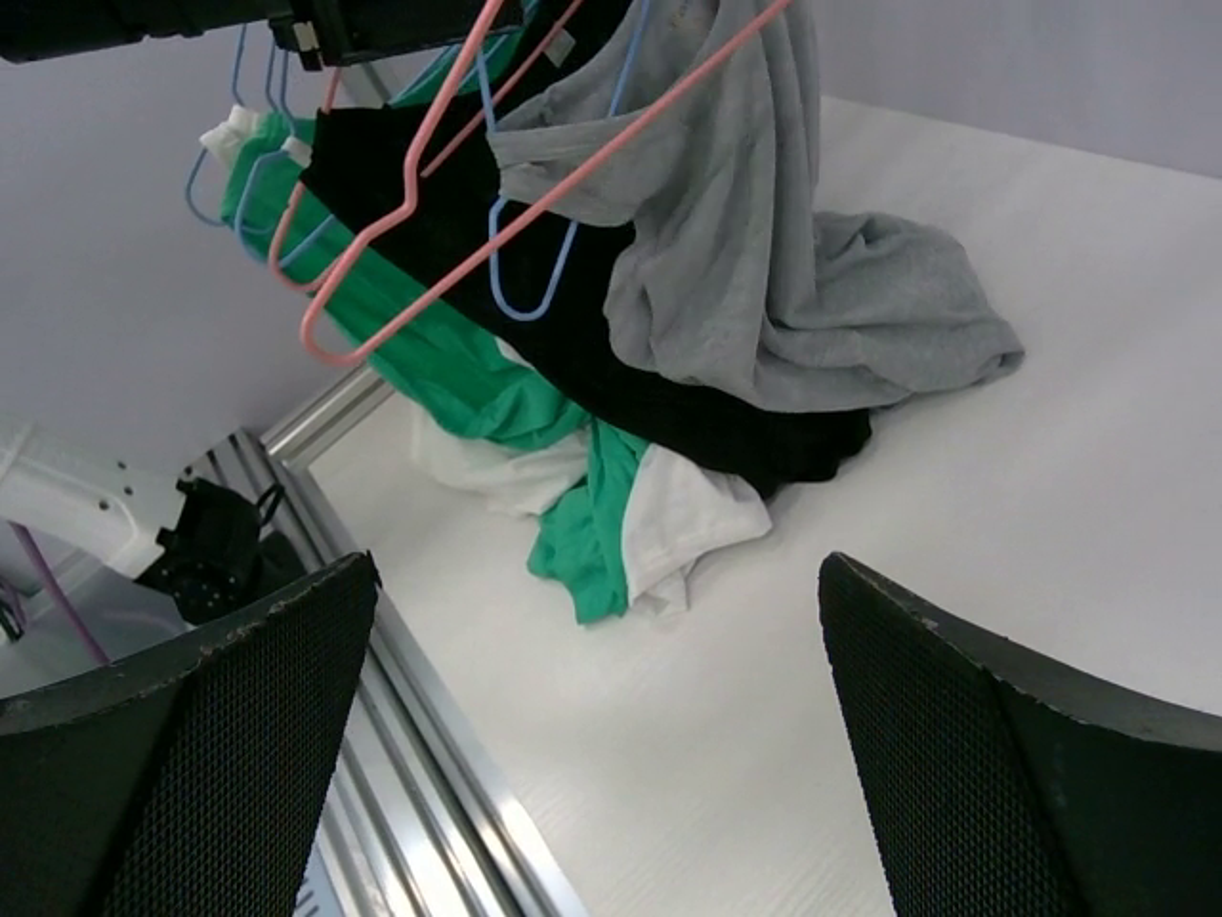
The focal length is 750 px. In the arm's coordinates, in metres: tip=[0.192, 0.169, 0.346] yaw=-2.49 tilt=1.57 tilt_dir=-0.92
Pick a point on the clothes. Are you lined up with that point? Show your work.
Clothes: at (596, 554)
Where the gripper would land, going straight down: (816, 890)
Gap right in the image ≈ -0.113 m
Gap up in the image ≈ 0.215 m
Image right, in the arm's axes = (cos(yaw), sin(yaw)) = (cos(-2.49), sin(-2.49)) = (-0.795, -0.606)
Image up, in the arm's axes = (-sin(yaw), cos(yaw)) = (0.606, -0.795)
Move = gap right · image right + gap up · image up = -0.113 · (-0.795, -0.606) + 0.215 · (0.606, -0.795) = (0.220, -0.102) m
Goal = tip + move = (0.192, 0.169) + (0.220, -0.102) = (0.412, 0.067) m
Length of the move = √(0.220² + (-0.102)²) = 0.242 m
Lined up (within 0.02 m)? 0.242 ≥ 0.02, so no
